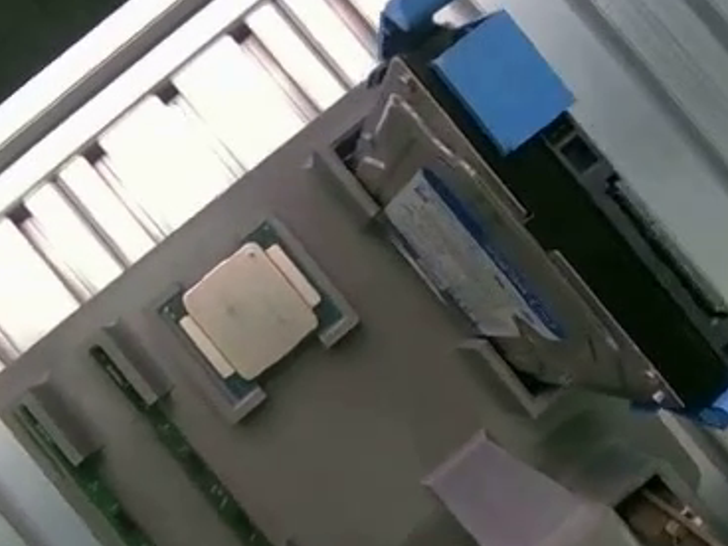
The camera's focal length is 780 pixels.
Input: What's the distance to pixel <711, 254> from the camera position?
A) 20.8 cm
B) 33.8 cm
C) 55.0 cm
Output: B
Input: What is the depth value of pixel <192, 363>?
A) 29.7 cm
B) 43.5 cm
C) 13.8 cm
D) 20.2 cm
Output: A
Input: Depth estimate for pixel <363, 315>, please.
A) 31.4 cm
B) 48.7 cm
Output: A
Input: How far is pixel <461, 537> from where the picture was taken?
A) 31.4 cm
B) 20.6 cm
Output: A
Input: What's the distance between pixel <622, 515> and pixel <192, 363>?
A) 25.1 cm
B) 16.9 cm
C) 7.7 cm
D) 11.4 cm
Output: B
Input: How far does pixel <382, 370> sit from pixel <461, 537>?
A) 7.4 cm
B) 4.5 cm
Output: A
